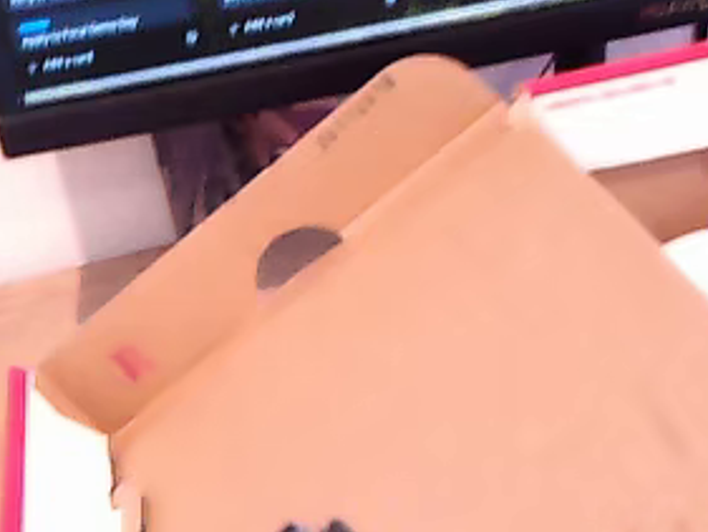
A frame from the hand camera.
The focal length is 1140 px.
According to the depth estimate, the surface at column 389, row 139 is 0.433 m from the camera.
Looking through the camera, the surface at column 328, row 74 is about 0.463 m away.
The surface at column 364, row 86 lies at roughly 0.468 m from the camera.
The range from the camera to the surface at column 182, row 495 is 0.387 m.
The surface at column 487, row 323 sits 0.336 m from the camera.
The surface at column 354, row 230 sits 0.436 m from the camera.
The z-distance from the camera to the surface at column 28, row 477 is 0.387 m.
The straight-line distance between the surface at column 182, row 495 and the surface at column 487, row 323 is 0.127 m.
